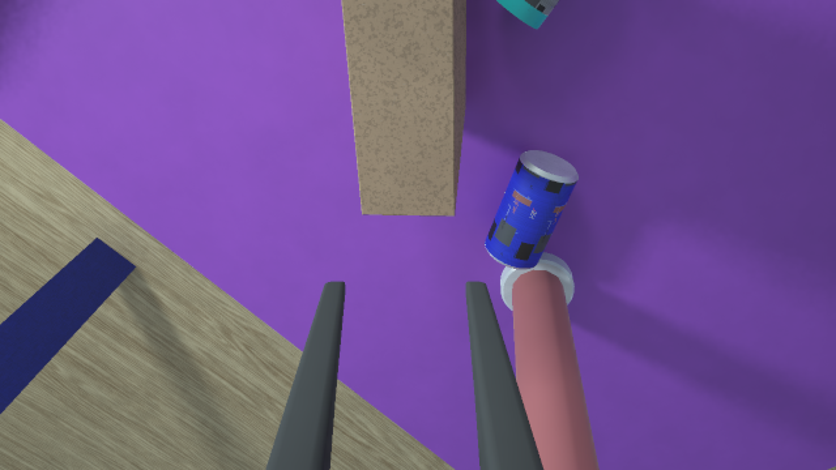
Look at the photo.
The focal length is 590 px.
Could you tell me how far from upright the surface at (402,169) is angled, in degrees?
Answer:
90 degrees.
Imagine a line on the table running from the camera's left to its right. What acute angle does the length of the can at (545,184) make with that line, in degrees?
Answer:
74 degrees.
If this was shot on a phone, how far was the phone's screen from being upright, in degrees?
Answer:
59 degrees.
